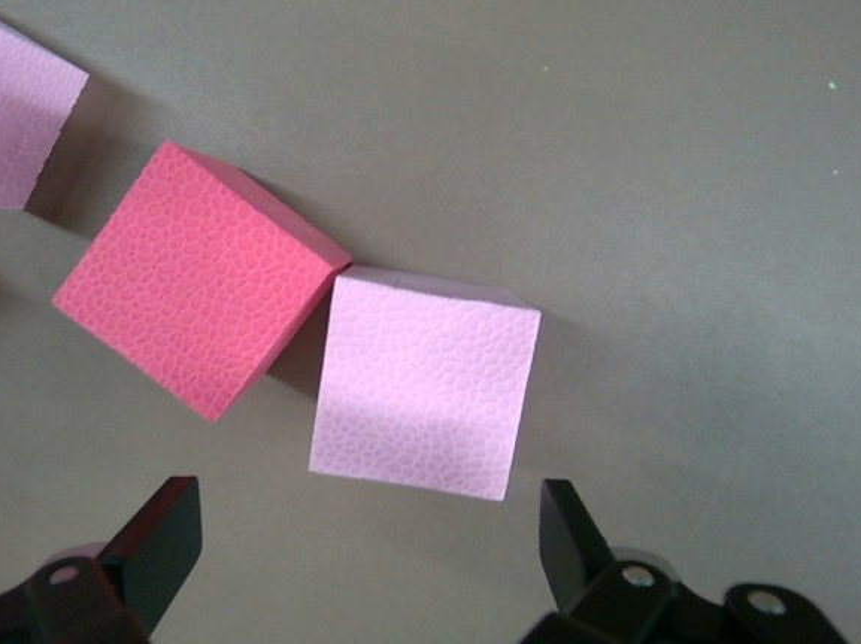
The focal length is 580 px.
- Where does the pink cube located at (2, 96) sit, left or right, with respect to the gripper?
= left
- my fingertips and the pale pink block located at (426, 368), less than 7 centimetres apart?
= yes
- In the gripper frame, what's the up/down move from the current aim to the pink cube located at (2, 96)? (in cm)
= up by 12.3
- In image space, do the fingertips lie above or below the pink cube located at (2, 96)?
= below
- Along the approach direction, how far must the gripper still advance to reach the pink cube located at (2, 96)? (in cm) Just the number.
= 3.1
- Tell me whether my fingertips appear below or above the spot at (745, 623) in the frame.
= above
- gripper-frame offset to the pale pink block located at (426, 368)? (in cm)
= right by 1.6, up by 3.9, forward by 0.9
